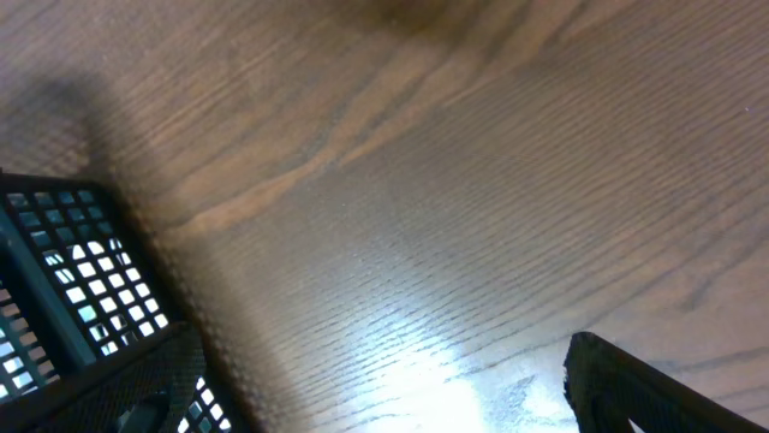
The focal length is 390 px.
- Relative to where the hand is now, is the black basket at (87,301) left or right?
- Left.
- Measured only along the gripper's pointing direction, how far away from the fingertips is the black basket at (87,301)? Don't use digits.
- Ten centimetres.
